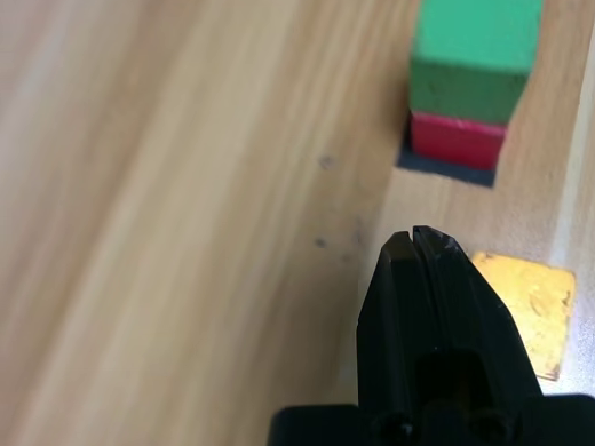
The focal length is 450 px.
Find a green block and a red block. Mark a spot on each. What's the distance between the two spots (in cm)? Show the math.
Green block: at (476, 37), depth ~ 15.4 cm
Red block: at (470, 144), depth ~ 20.1 cm
Gap across the image ~ 3.0 cm
Depth gap = 20.1 - 15.4 = 4.7 cm
Distance = sqrt(gap across the image**2 + depth gap**2) = sqrt(3.0**2 + 4.7**2) = 5.6 cm
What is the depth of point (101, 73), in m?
0.26
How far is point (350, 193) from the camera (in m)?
0.23
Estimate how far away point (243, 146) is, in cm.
23.9
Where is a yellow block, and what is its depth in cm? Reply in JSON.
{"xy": [537, 293], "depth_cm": 16.7}
